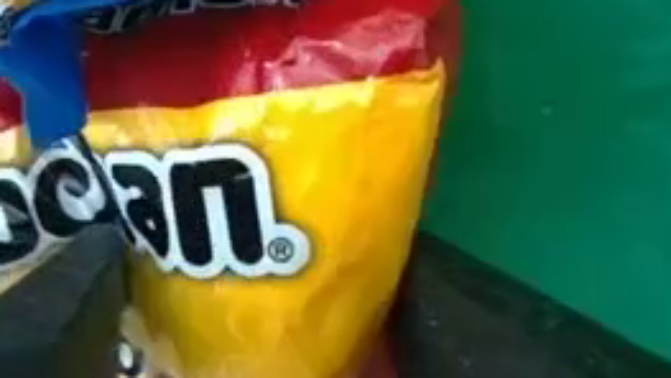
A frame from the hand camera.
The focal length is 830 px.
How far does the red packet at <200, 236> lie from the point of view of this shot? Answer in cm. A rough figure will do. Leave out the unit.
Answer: 9
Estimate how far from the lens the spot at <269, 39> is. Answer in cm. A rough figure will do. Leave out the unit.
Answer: 8
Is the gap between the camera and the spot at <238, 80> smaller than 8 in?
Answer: Yes.
